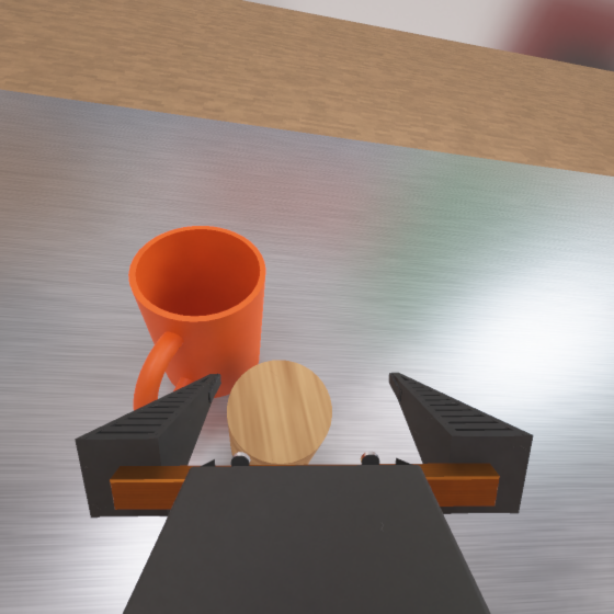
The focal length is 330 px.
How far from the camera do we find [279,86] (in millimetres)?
2152

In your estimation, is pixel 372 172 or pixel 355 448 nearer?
pixel 355 448

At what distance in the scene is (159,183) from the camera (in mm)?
345

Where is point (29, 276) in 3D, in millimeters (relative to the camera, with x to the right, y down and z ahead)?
(-213, -23, 252)

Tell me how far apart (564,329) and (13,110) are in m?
0.641

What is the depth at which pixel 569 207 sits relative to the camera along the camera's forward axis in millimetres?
447

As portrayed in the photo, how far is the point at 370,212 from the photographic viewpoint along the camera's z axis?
37.1 centimetres

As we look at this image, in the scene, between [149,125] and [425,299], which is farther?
[149,125]

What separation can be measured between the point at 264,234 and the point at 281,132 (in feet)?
0.707

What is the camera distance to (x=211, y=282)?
21.9 centimetres

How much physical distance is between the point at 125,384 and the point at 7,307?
0.109m

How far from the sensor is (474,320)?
0.294 metres

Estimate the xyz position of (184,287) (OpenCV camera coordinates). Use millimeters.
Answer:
(-79, -12, 213)

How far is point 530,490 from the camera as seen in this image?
21.1 centimetres

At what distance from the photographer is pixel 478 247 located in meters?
0.361

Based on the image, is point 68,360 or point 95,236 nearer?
point 68,360

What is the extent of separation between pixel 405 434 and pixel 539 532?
0.092 m
